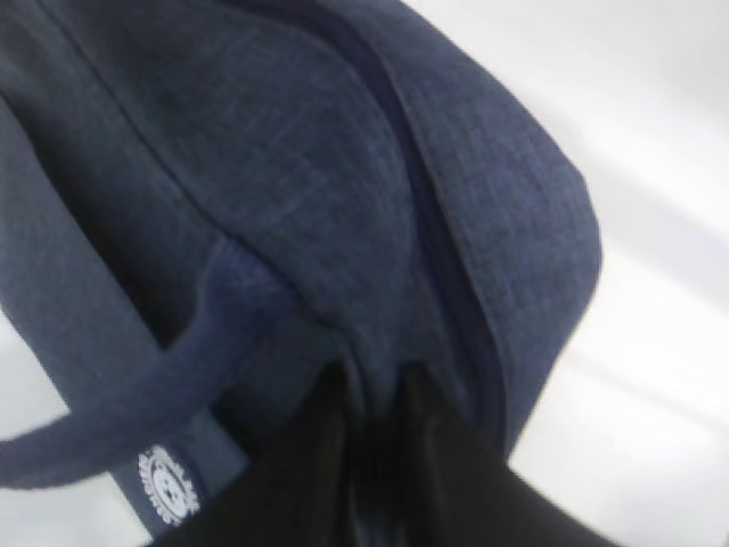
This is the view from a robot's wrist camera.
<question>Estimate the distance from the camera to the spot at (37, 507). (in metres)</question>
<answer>0.255 metres.</answer>
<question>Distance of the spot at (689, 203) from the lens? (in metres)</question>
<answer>0.362 metres.</answer>
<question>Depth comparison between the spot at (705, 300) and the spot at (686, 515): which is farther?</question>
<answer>The spot at (705, 300).</answer>
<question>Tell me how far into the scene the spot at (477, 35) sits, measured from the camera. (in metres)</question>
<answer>0.434 metres.</answer>
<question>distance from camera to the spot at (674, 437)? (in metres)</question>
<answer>0.285 metres.</answer>
